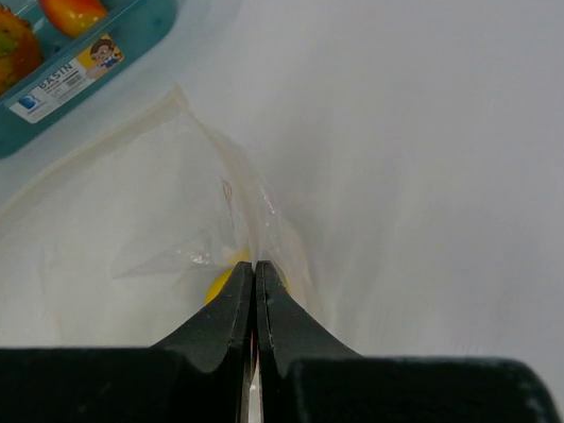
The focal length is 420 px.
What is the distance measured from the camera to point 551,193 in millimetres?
347

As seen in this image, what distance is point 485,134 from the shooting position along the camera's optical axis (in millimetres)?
373

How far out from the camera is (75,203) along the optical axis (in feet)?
1.278

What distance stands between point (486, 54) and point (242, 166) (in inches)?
9.98

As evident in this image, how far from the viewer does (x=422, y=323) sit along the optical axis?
333 mm

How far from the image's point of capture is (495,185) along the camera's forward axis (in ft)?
1.171

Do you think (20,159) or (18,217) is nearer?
(18,217)

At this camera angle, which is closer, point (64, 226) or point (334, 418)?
point (334, 418)

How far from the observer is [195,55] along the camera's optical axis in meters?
0.463

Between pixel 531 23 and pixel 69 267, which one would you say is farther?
pixel 531 23

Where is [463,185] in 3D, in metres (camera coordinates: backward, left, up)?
(-0.362, -0.156, 0.022)

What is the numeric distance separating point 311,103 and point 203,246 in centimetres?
17.7

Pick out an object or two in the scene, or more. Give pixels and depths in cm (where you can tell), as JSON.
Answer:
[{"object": "teal tray", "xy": [129, 33], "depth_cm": 43.1}, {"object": "lemon", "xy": [220, 284]}, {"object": "bag", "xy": [129, 263], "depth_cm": 36.6}]

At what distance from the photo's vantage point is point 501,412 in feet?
0.104

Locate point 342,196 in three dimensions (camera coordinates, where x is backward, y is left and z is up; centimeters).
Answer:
(-37.9, -5.4, 1.4)

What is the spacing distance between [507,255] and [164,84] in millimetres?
378

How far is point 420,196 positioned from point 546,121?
12.7 centimetres

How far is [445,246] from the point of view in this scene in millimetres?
348
